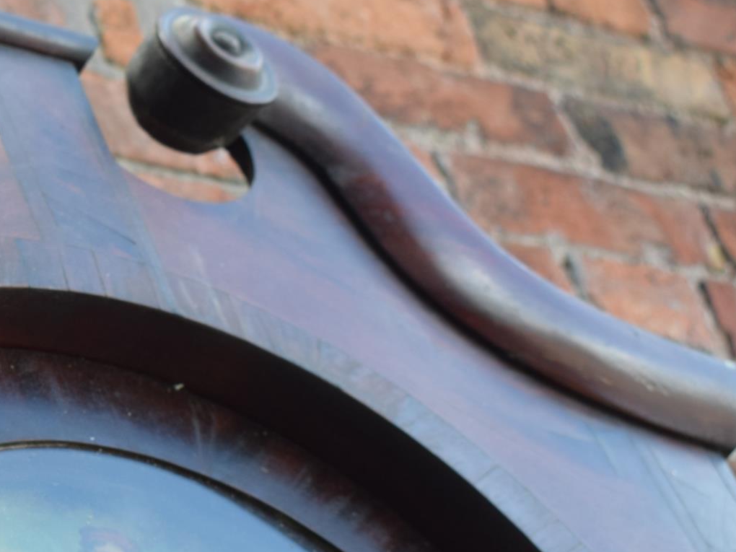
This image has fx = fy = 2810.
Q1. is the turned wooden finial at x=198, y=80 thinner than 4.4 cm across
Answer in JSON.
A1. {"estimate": false}

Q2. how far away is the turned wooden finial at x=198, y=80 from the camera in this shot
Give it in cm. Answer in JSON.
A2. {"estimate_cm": 117.7}

